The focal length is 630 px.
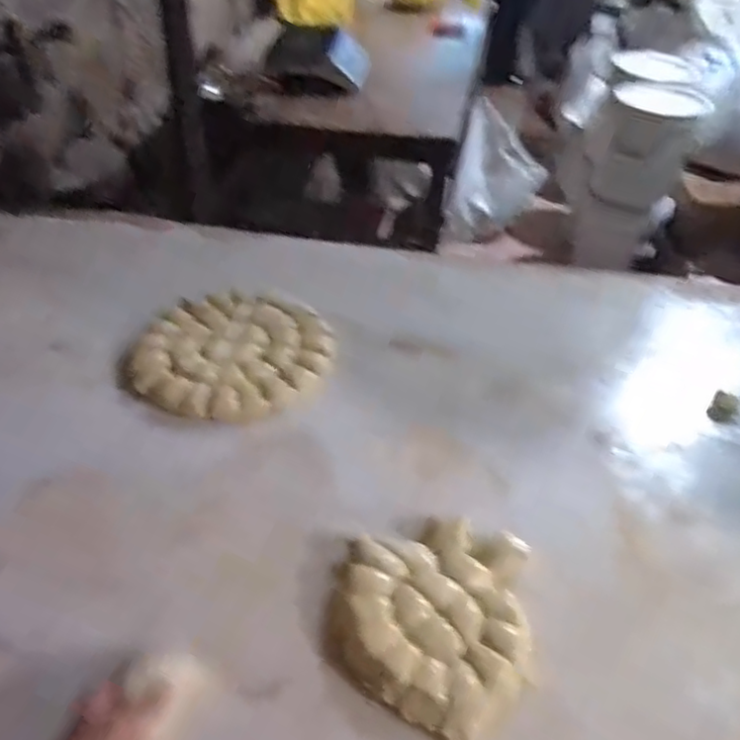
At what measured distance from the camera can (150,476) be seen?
30.72 inches

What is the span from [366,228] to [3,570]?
72.16 inches

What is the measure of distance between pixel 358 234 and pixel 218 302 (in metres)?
1.383

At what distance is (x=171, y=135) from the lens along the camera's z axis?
1987 mm

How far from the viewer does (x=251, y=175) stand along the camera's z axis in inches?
86.15

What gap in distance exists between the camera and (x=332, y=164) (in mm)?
2230

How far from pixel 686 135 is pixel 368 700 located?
238.0cm

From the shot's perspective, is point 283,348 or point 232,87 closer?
point 283,348

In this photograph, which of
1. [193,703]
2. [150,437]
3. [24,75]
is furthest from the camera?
[24,75]

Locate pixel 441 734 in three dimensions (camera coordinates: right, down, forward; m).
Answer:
(0.060, 0.322, 0.548)

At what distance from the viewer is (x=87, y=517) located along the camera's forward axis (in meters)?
0.740

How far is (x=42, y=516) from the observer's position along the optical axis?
73.6 centimetres

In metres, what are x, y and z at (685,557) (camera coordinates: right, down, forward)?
(0.337, 0.206, 0.712)

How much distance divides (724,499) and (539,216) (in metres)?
2.187

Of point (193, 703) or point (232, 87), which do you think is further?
point (232, 87)

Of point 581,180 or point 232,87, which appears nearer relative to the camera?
point 232,87

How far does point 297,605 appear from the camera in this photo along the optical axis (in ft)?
2.121

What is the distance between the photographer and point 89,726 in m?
0.467

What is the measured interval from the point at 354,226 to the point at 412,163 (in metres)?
0.294

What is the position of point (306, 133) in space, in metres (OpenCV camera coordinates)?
(-0.232, -0.796, 2.161)

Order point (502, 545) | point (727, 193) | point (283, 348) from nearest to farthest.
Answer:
1. point (502, 545)
2. point (283, 348)
3. point (727, 193)

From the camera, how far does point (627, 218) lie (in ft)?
8.441

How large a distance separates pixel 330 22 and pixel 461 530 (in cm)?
244.8
